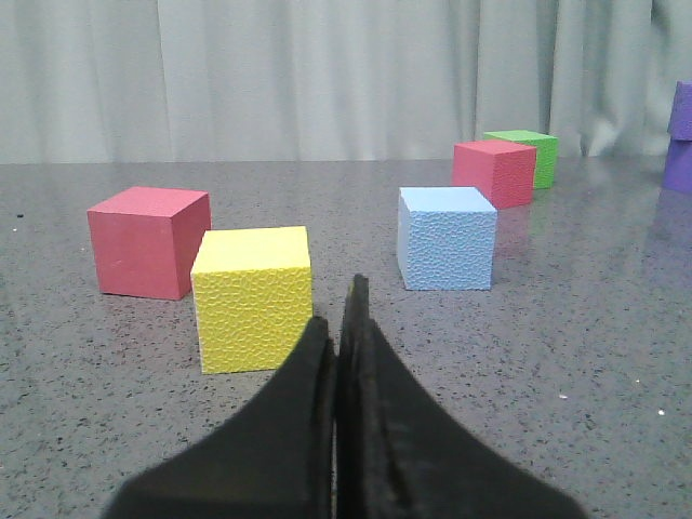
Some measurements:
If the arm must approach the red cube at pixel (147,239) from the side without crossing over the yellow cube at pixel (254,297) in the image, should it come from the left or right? left
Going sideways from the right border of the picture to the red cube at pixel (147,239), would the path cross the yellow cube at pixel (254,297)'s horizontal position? yes
